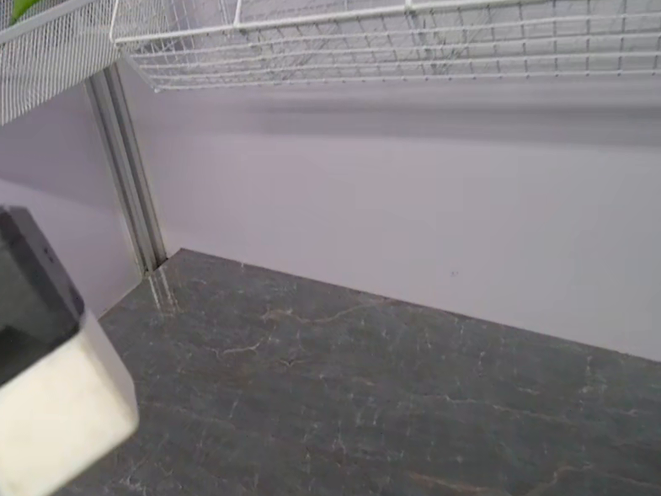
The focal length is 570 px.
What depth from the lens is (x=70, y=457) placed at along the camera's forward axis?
0.280ft

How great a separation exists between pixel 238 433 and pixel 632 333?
1.069 feet

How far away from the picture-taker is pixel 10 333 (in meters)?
0.082

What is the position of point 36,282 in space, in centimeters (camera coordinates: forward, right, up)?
(8.4, -4.8, -0.5)

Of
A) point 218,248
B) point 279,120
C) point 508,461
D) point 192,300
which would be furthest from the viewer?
point 218,248

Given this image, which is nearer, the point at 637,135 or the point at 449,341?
the point at 637,135

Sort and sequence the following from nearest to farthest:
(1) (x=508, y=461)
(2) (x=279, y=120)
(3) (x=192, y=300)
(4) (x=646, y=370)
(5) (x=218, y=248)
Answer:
1. (1) (x=508, y=461)
2. (4) (x=646, y=370)
3. (2) (x=279, y=120)
4. (3) (x=192, y=300)
5. (5) (x=218, y=248)

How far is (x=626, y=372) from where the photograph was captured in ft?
1.804

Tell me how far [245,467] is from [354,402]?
0.116 metres

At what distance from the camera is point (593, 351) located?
1.876 ft

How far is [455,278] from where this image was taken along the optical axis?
24.08 inches

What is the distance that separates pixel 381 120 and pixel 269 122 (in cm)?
11.7

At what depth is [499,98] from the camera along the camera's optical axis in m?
0.525

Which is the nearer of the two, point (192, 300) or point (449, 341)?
point (449, 341)

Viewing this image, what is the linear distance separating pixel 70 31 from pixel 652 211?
0.467 m

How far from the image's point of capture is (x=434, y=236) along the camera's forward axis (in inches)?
23.69

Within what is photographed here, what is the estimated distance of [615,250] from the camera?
538mm

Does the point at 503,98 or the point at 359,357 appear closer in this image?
the point at 503,98

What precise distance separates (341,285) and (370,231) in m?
0.079

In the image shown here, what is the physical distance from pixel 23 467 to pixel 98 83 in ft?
2.192

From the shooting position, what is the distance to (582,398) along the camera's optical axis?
0.528m

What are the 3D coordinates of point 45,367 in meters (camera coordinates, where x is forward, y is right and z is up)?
(0.084, -0.046, -0.018)

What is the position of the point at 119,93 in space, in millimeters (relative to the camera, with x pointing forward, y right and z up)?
(688, -261, 182)
